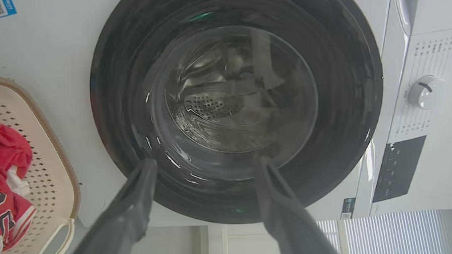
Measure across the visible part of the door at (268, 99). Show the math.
Actual span ≈ 49.3 cm
Edges: (91, 99), (382, 99)
Apparent span = 382 - 91 = 291 px
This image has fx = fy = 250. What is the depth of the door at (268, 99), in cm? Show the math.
Depth = focal length × actual span / apparent span = 250 × 49.3 / 291 = 42.4 cm
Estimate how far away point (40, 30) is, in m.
0.414
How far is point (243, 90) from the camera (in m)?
0.479
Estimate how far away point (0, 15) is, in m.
0.405
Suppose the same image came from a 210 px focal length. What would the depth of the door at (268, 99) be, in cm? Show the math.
Depth = focal length × actual span / apparent span = 210 × 49.3 / 291 = 35.6 cm
